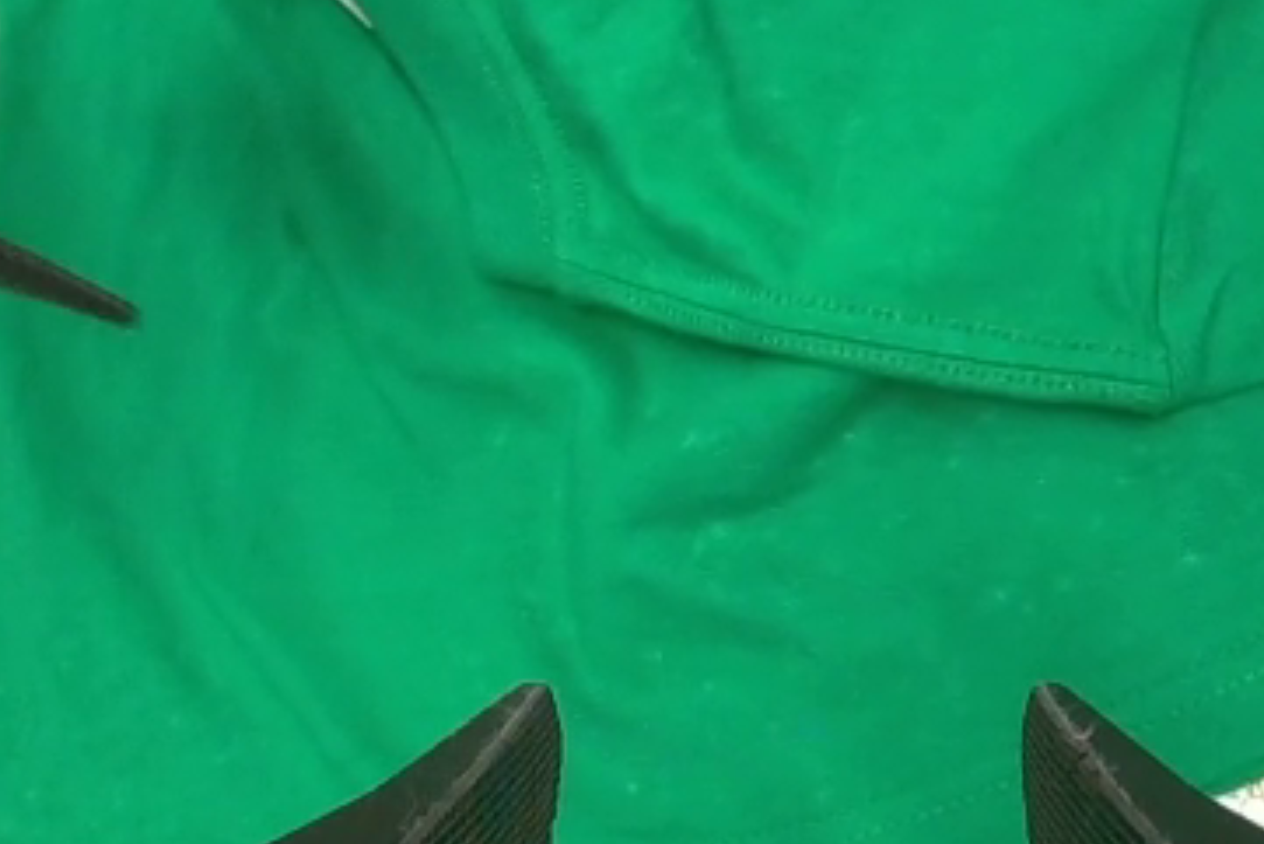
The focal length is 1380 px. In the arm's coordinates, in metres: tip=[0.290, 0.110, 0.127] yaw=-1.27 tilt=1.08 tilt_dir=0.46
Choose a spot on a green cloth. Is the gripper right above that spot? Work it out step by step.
Green cloth: pixel (1199, 208)
Where the gripper would land: (969, 753)
Error right in the picture ≈ 0.047 m
Error up in the picture ≈ 0.097 m
Picture right, in the arm's axes = (cos(yaw), sin(yaw)) = (cos(-1.27), sin(-1.27)) = (0.296, -0.955)
Picture up, in the arm's axes = (-sin(yaw), cos(yaw)) = (0.955, 0.296)
Move = error right · picture right + error up · picture up = 0.047 · (0.296, -0.955) + 0.097 · (0.955, 0.296) = (0.107, -0.016) m
Goal = tip + move = (0.290, 0.110) + (0.107, -0.016) = (0.397, 0.094) m
Length of the move = √(0.107² + (-0.016)²) = 0.108 m
Lined up (within 0.02 m)? 0.108 ≥ 0.02, so no
